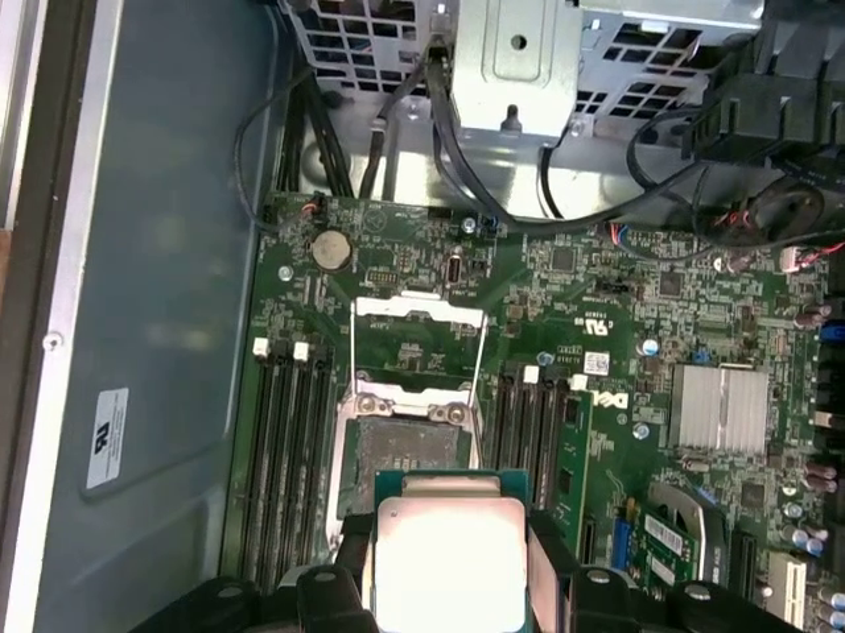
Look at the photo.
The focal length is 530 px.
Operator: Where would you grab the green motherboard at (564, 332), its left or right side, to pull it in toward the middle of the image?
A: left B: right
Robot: A: left
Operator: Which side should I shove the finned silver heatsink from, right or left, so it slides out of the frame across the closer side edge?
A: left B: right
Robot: A: left
